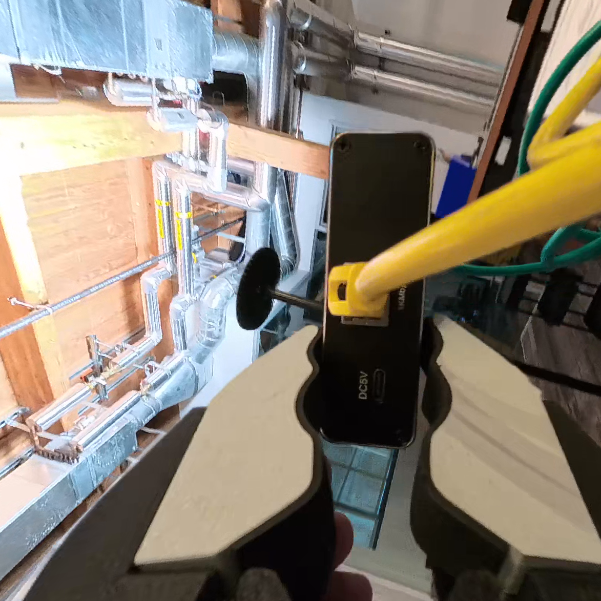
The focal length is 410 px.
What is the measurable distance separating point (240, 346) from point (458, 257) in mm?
3703

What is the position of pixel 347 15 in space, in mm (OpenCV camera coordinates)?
(508, -2574, 4205)

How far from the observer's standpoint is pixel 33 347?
2690 millimetres

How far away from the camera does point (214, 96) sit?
136.40 inches

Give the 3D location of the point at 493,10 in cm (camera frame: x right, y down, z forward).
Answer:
(171.2, -246.7, 371.6)

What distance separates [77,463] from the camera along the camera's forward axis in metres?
2.63

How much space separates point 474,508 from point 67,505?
318.3cm

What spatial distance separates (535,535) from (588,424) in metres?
2.74

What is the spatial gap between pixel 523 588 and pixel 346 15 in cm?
493.8

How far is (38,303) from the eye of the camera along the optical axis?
2587 mm

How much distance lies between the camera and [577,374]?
2.47m

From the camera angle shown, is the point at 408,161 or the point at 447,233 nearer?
the point at 447,233

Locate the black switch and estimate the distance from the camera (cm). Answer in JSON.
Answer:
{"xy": [378, 207], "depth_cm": 10.9}

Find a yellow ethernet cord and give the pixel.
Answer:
[599,154]

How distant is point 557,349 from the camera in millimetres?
2974

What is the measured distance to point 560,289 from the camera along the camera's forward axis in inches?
85.36

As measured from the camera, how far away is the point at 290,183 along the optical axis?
14.158ft

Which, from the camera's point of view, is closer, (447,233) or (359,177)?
(447,233)

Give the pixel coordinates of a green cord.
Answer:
[594, 239]
